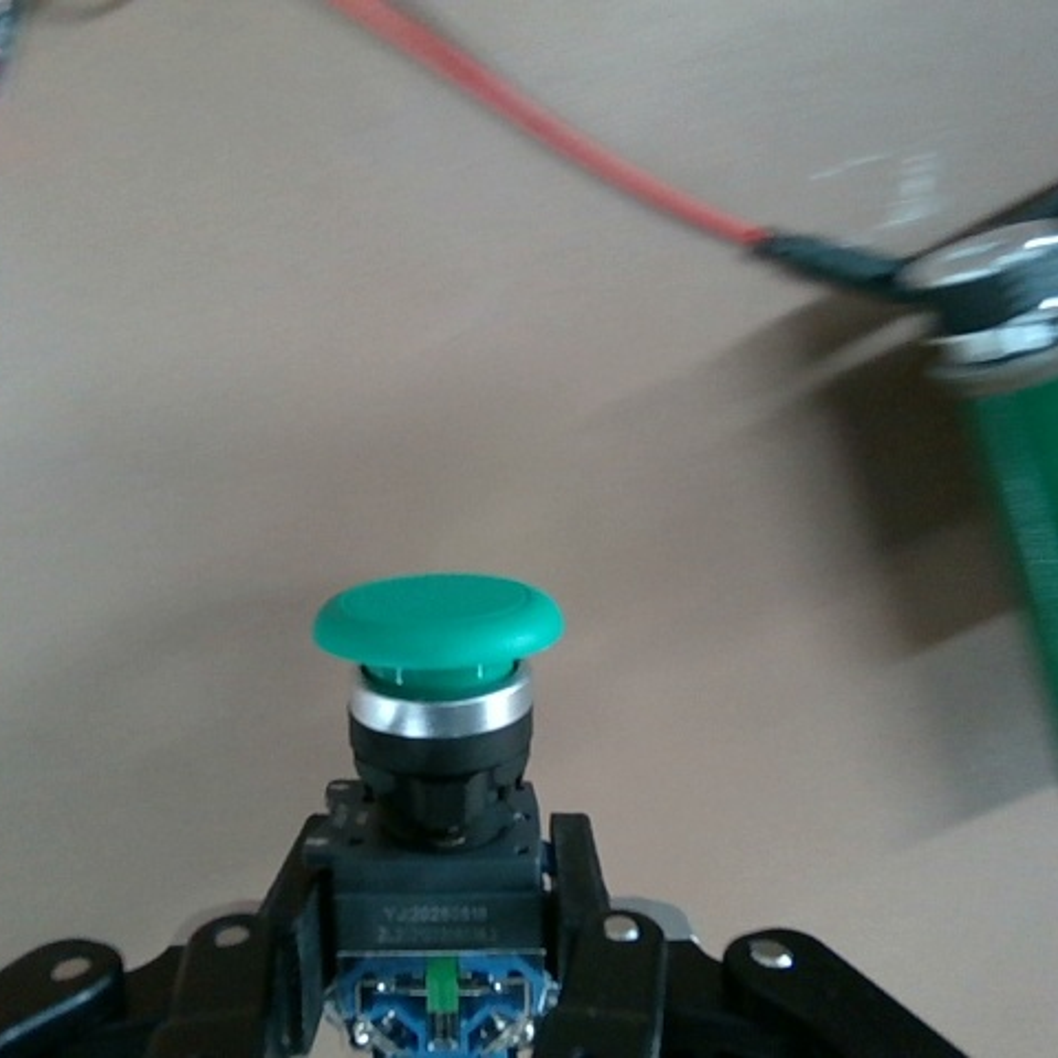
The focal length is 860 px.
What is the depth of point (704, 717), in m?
0.270
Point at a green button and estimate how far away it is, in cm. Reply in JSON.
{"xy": [435, 624], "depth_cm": 12.9}
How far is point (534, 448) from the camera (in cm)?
23.7
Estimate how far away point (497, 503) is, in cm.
24.2
